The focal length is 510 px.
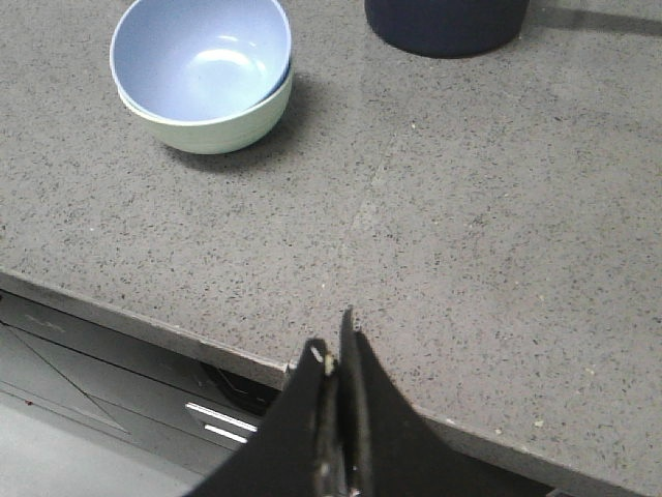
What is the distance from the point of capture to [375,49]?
493 millimetres

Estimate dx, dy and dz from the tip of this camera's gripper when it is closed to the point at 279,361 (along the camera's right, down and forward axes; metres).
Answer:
(-0.031, 0.042, 0.185)

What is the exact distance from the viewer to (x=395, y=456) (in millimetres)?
69

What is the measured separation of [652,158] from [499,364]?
0.219 m

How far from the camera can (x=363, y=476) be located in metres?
0.066

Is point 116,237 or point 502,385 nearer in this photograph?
point 502,385

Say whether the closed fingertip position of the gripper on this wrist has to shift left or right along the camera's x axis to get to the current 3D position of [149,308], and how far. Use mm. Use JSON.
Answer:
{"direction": "left", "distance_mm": 117}

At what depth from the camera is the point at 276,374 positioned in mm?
307

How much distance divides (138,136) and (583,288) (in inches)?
14.13

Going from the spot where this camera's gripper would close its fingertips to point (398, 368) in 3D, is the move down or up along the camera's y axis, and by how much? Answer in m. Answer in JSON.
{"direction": "down", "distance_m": 0.044}

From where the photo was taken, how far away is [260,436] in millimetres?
75

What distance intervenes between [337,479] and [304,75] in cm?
42.1

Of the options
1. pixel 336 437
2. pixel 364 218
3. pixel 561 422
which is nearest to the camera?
pixel 336 437

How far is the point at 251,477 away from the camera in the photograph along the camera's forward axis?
0.065 m

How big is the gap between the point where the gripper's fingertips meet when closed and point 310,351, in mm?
16

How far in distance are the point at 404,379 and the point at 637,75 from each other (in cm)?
35.7

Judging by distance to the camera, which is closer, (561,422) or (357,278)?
(561,422)

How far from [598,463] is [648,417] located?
0.131ft

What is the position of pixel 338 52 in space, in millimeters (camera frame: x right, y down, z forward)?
(11, -177, 493)

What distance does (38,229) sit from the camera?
37.3 centimetres

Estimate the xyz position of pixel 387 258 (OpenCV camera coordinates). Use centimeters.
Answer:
(4.0, 1.5, 34.3)

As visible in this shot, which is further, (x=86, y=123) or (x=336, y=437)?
(x=86, y=123)

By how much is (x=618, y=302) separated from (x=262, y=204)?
0.801 ft

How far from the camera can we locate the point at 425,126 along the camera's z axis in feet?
1.384

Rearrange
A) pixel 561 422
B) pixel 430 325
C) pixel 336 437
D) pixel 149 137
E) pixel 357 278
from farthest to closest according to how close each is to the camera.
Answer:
pixel 149 137, pixel 357 278, pixel 430 325, pixel 561 422, pixel 336 437

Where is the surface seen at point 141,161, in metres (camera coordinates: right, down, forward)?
(-0.151, -0.061, 0.413)

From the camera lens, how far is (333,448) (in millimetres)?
92
